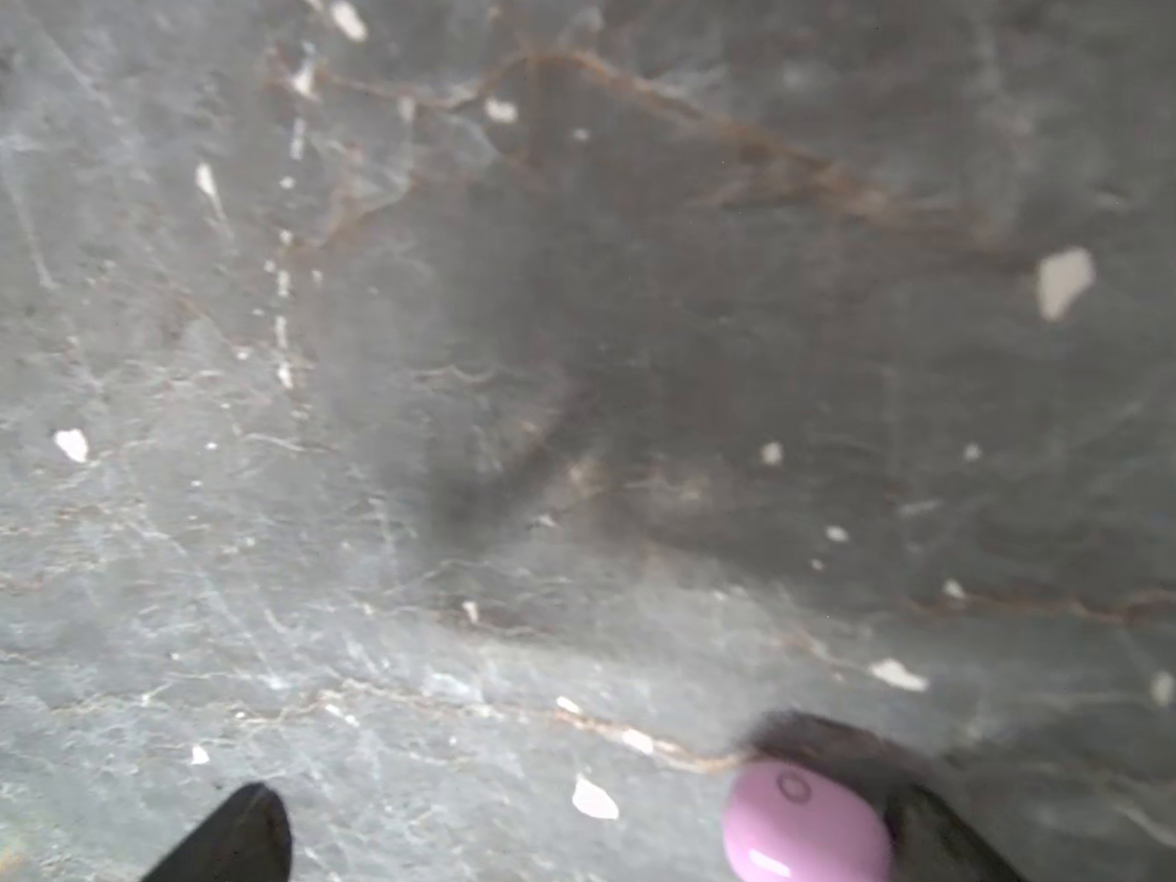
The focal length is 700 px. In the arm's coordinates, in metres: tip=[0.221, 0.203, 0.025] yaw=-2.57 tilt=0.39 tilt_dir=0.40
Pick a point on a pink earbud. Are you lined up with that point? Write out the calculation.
Pink earbud: pixel (801, 830)
Spot straight below the gripper: (622, 729)
Gap right in the picture ≈ 0.027 m
Gap up in the picture ≈ 0.000 m
Picture right, in the arm's axes = (cos(yaw), sin(yaw)) = (cos(-2.57), sin(-2.57)) = (-0.841, -0.541)
Picture up, in the arm's axes = (-sin(yaw), cos(yaw)) = (0.541, -0.841)
Move = gap right × picture right + gap up × picture up = 0.027 × (-0.841, -0.541) + 0.000 × (0.541, -0.841) = (-0.023, -0.015) m
New position = tip + move = (0.221, 0.203) + (-0.023, -0.015) = (0.198, 0.188) m
Length of the move = √((-0.023)² + (-0.015)²) = 0.027 m
Lined up (within 0.02 m)? 0.027 ≥ 0.02, so no
